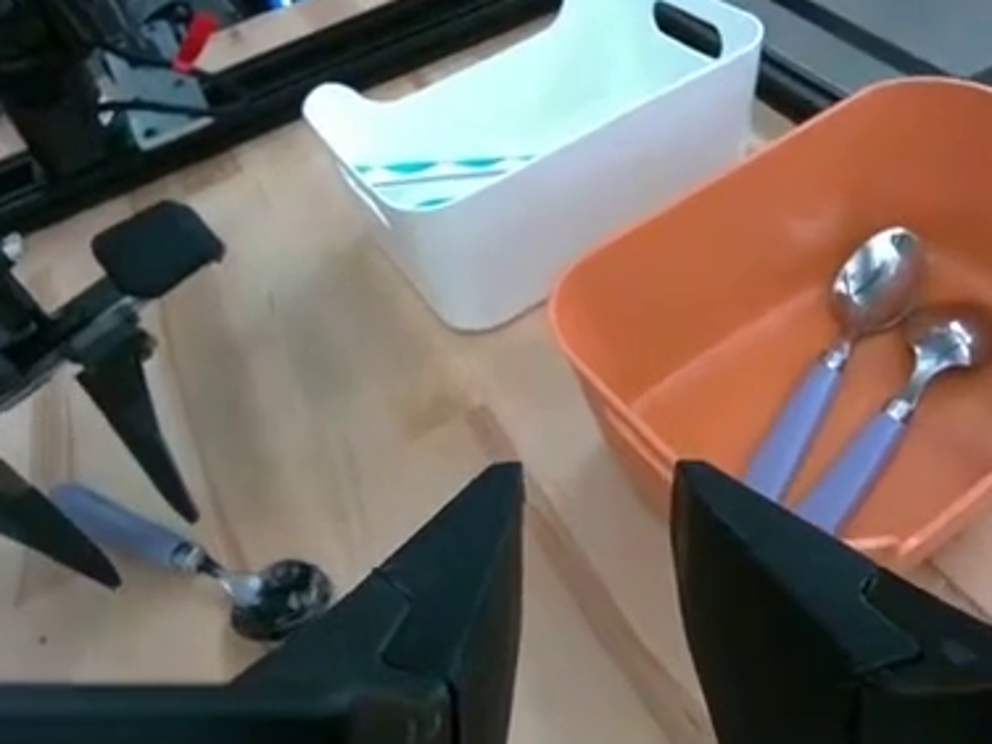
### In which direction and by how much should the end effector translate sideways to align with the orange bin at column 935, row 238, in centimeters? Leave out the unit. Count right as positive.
16

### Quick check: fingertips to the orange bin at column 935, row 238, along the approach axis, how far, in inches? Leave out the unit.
11

